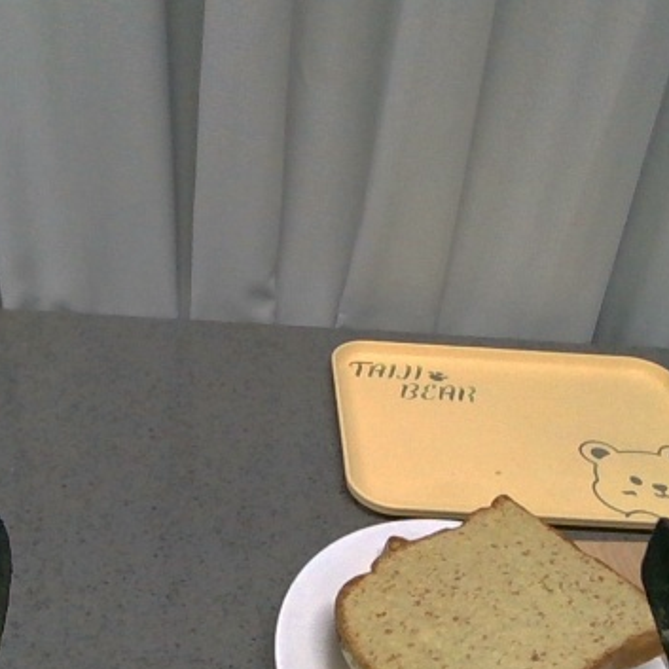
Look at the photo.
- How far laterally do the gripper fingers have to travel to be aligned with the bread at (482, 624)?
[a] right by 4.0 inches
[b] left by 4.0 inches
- a
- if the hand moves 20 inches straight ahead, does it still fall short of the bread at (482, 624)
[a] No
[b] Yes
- a
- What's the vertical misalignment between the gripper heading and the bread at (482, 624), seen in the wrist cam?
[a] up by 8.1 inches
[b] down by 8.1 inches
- b
